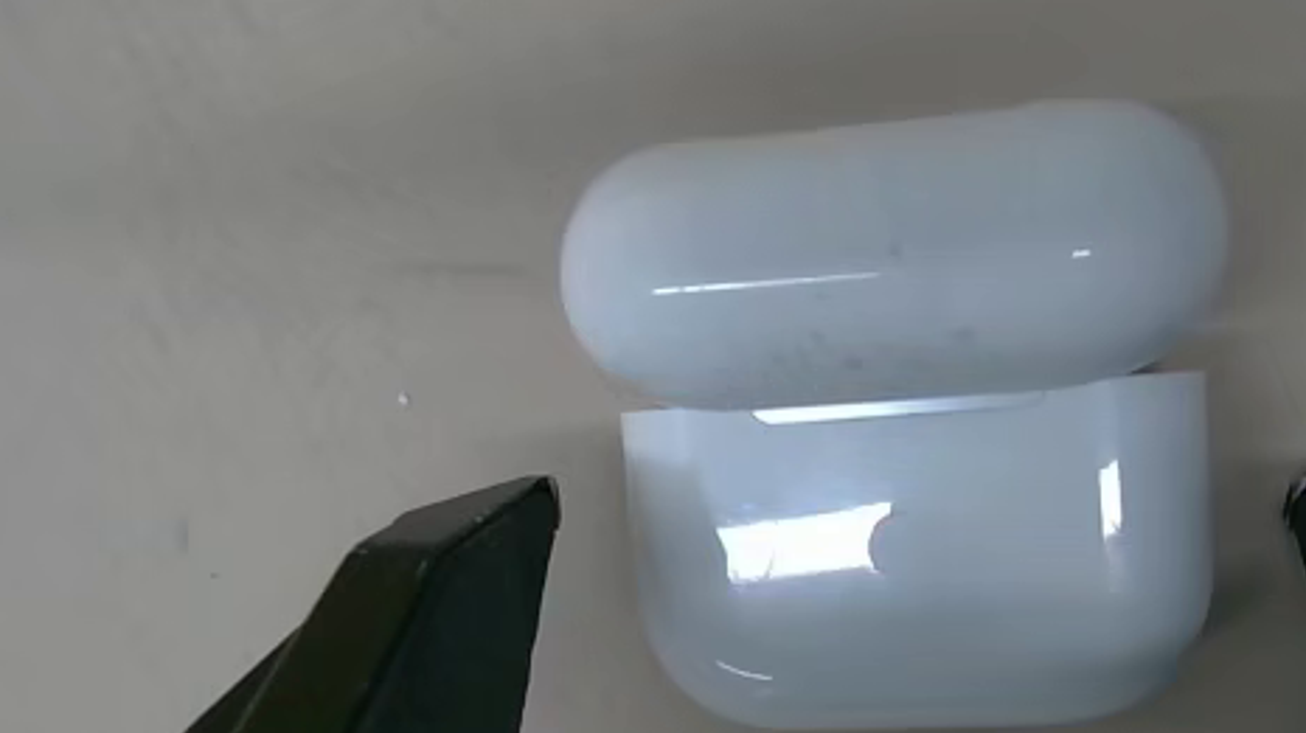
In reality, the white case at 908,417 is 1.9in wide.
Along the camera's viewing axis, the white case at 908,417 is 3.5in out.
